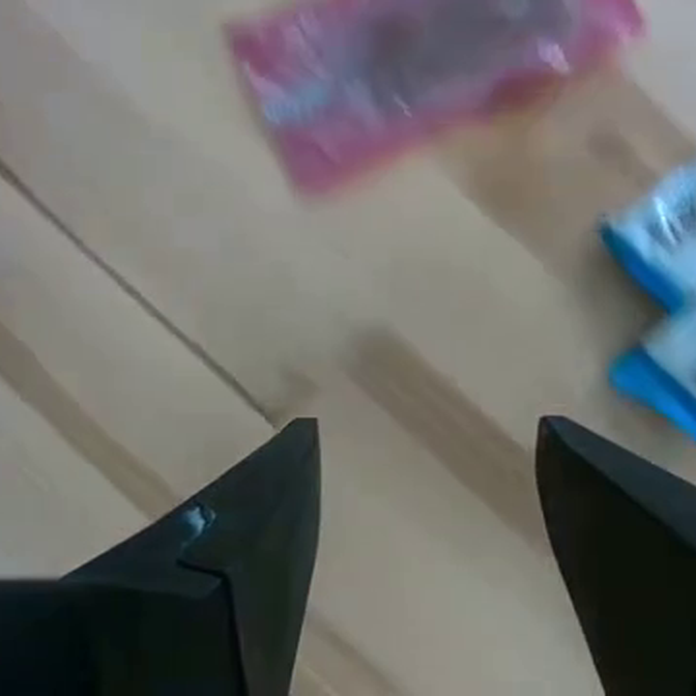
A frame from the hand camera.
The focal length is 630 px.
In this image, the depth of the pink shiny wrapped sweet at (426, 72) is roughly 18.8 cm.
